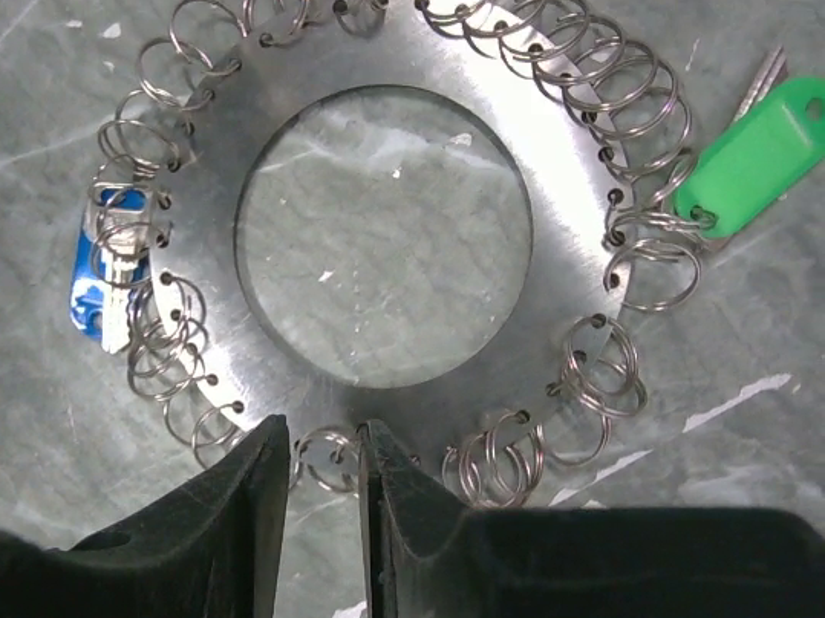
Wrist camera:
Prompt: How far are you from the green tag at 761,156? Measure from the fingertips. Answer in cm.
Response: Around 13.0 centimetres.

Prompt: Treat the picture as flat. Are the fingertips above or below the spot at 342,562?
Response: Above.

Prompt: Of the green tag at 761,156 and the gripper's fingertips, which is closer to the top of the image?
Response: The green tag at 761,156.

